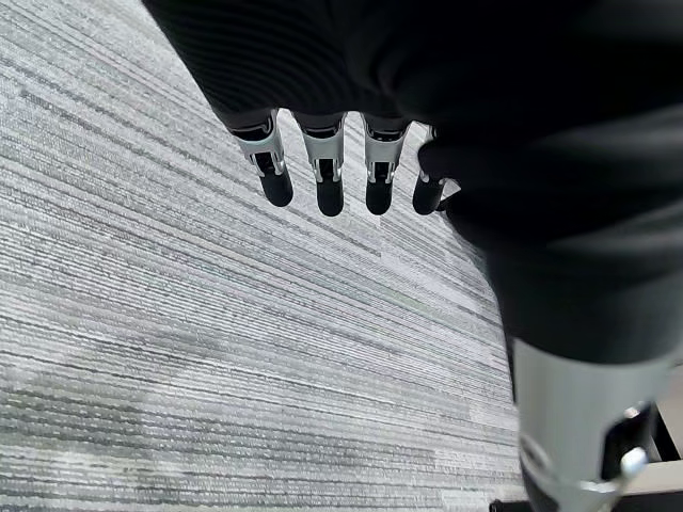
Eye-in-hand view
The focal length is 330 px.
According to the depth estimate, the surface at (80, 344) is 25.3cm from the camera.
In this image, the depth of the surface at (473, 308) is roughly 72.4cm.
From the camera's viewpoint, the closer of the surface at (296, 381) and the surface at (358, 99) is the surface at (358, 99).
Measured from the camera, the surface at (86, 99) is 34.3cm away.
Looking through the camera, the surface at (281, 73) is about 7.5cm away.
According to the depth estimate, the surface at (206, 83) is 8.2cm from the camera.
